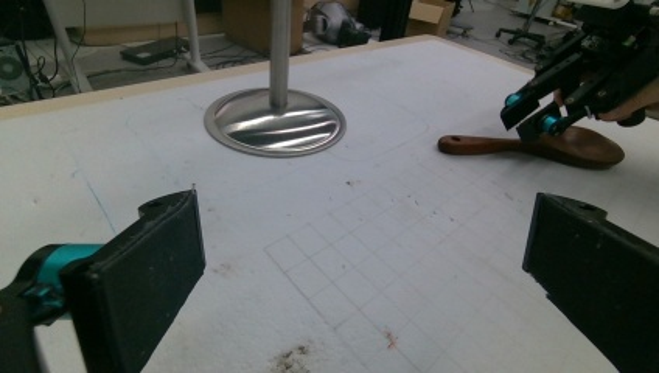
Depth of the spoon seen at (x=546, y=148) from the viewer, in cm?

36.2 centimeters

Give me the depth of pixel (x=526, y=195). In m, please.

0.312 meters

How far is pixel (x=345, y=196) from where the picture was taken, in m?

0.280 meters

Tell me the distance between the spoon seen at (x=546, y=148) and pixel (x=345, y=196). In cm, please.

24.1 centimeters

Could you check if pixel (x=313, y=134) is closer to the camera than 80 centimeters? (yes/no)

Yes

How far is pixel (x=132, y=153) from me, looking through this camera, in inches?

11.5 inches

